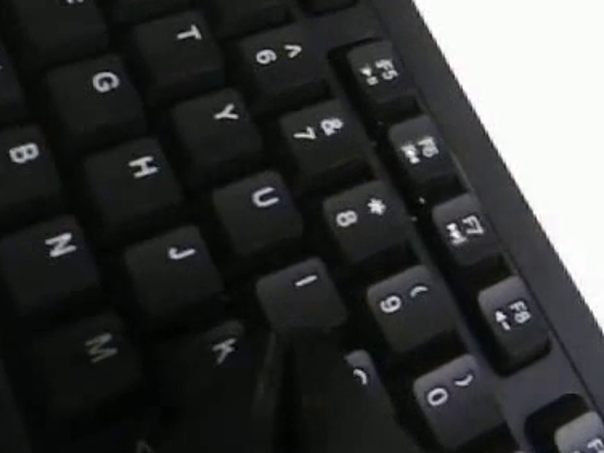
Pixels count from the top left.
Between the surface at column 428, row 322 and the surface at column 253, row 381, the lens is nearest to the surface at column 253, row 381.
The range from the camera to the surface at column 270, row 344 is 109 mm.
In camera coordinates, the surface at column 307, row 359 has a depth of 104 mm.
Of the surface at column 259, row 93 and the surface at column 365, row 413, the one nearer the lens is the surface at column 365, row 413.
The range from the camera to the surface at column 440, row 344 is 150 mm.
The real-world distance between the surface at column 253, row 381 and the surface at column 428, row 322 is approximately 60 mm.
